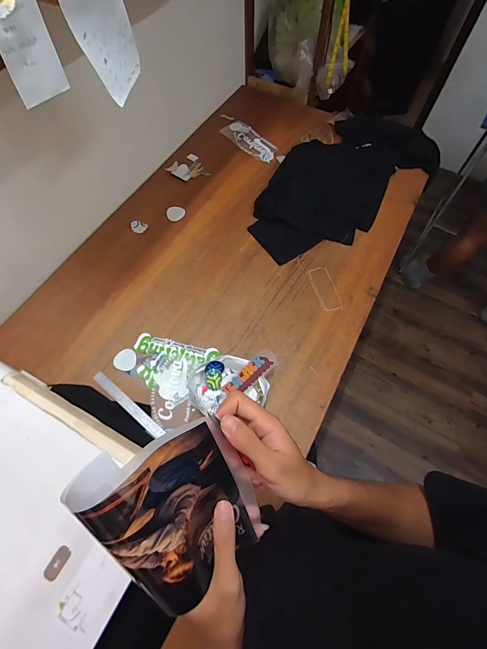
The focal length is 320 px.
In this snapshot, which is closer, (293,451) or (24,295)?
(293,451)

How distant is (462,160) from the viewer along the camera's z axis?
1882 mm

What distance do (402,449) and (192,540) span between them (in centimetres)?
156.1

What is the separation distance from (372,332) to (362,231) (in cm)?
84.3

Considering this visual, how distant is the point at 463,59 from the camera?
180.0 centimetres

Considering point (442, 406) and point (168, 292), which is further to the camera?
point (442, 406)

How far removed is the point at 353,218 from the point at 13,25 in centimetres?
96.0

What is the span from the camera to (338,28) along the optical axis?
3.784 feet

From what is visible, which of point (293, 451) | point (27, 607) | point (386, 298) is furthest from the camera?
point (386, 298)

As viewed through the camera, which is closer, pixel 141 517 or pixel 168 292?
pixel 141 517

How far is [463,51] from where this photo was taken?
177.7 centimetres

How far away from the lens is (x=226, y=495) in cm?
29.9

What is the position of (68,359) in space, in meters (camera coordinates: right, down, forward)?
(-0.479, 0.095, 0.872)

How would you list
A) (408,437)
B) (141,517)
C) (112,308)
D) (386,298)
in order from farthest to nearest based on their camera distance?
(386,298) > (408,437) > (112,308) > (141,517)

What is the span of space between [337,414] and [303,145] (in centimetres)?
121.3

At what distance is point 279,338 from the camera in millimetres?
892

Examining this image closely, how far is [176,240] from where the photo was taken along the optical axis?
3.438ft

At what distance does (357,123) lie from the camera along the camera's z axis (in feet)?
4.227

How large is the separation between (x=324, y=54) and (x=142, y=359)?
4.357ft

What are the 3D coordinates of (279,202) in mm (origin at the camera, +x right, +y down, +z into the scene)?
(125, -421, 1095)

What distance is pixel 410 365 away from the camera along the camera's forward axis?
1.701 meters

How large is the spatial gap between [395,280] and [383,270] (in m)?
1.048

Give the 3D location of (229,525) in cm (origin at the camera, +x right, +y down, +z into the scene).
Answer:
(-1.3, 18.2, 28.8)
